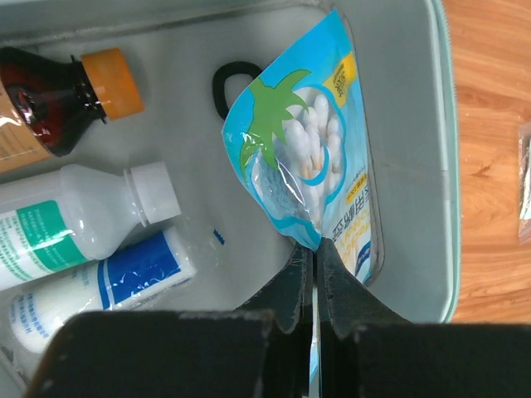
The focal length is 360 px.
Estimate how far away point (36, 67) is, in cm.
13.6
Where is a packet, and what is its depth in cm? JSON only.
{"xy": [294, 128], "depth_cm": 12.4}
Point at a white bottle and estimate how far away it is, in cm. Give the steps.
Location: (50, 221)
Edges: (44, 174), (73, 265)
Span in the image = sqrt((73 - 44)^2 + (265 - 174)^2) = 96 px
Physical span ≈ 4.1 cm
Distance from the camera = focal length * physical span / span in the image = 360 * 4.1 / 96 = 15.4 cm
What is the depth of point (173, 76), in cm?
18.6
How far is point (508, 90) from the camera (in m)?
0.316
